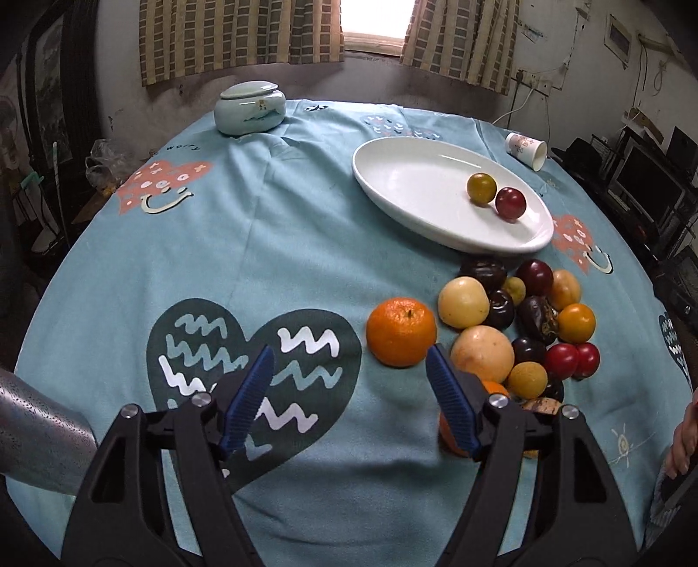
Question: I want to know how far point (324, 438) is from the camera. No need to be exact.
Answer: around 129 millimetres

Question: Hey, which is nearer the camera, point (366, 197) or point (497, 415)?
Answer: point (497, 415)

Question: Depth check: which is nearer the camera, point (312, 192) or point (516, 379)?
Answer: point (516, 379)

Question: Does point (411, 415) lie beyond 300 millimetres of the camera? True or false?
Answer: false

Question: the depth at point (224, 361)? No need to be exact.
Answer: around 152 millimetres

Question: How distant is point (516, 379) from point (224, 361)? No need to be exact.
Answer: around 187 millimetres

